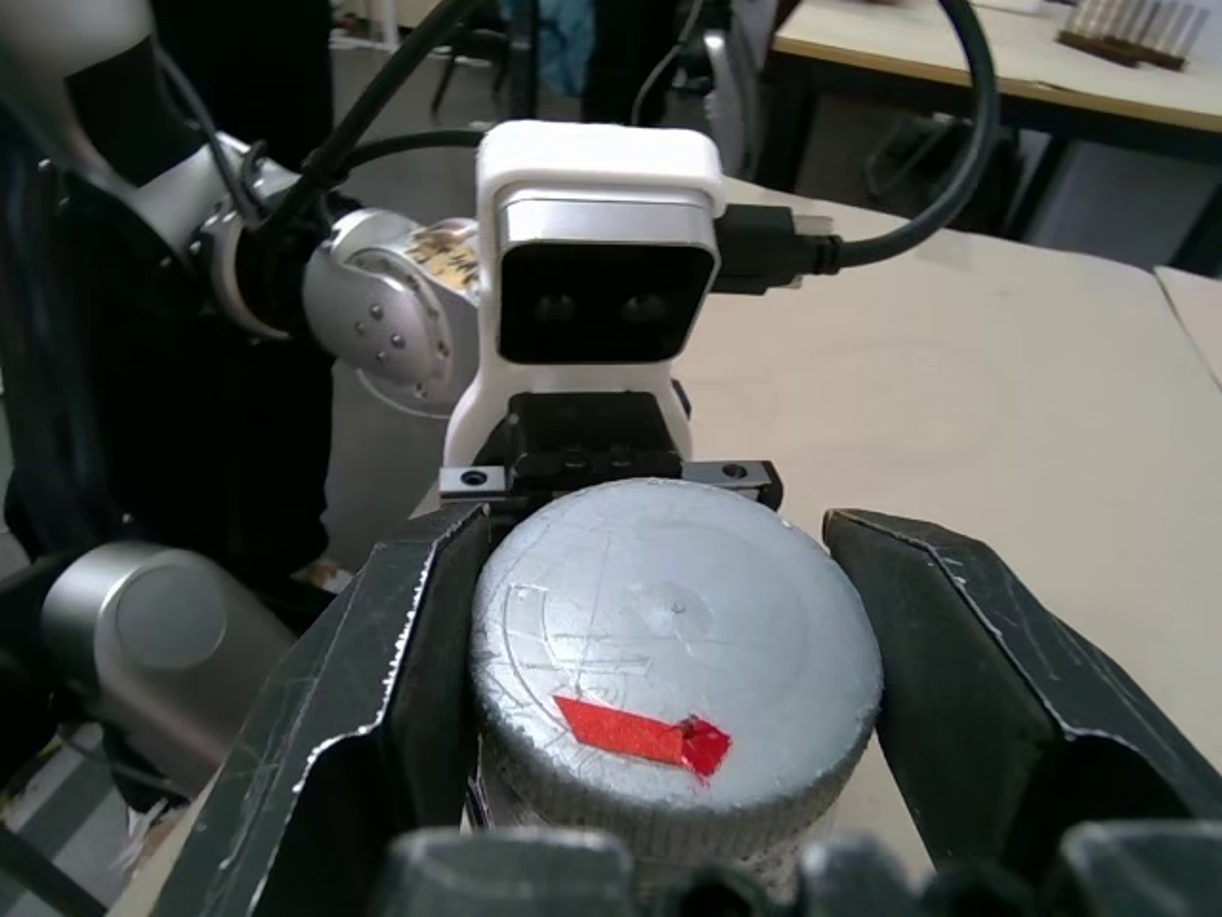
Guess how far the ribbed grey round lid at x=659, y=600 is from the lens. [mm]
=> 84 mm
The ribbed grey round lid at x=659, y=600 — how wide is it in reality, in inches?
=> 1.7 in
